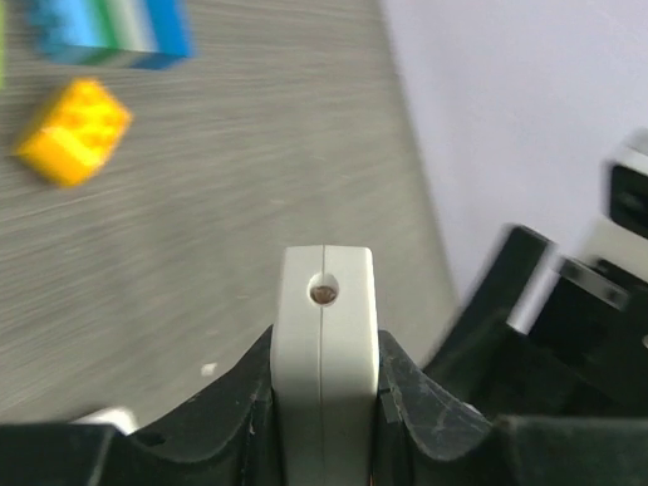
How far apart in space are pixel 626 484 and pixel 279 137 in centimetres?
50.8

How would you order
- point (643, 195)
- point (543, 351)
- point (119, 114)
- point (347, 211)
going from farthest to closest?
1. point (347, 211)
2. point (119, 114)
3. point (543, 351)
4. point (643, 195)

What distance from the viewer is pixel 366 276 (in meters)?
0.111

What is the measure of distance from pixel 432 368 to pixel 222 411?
0.182m

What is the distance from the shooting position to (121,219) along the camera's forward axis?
362 mm

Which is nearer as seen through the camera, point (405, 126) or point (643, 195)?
point (643, 195)

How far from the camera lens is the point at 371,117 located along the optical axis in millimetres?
694

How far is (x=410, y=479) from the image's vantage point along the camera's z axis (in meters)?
0.063

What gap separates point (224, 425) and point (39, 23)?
0.331 meters

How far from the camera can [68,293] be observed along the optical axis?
12.69 inches

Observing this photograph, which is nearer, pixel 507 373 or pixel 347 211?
pixel 507 373

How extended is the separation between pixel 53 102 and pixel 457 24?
0.596m

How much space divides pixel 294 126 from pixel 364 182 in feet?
0.456

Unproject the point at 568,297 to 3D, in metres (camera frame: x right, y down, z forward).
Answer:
(0.118, 0.026, 0.257)

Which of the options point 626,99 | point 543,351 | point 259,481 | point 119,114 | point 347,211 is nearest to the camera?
point 259,481

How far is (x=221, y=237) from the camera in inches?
17.17

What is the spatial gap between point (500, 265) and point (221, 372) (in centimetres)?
23.9

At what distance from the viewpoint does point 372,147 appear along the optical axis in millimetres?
685

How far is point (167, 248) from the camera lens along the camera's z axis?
39.0cm

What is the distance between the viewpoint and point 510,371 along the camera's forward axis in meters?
0.264

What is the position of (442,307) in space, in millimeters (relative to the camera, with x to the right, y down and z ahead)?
(174, 94, 789)

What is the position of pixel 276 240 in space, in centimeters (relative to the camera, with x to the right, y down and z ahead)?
(-4.2, -0.2, 49.5)

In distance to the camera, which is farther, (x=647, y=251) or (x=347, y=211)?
(x=347, y=211)
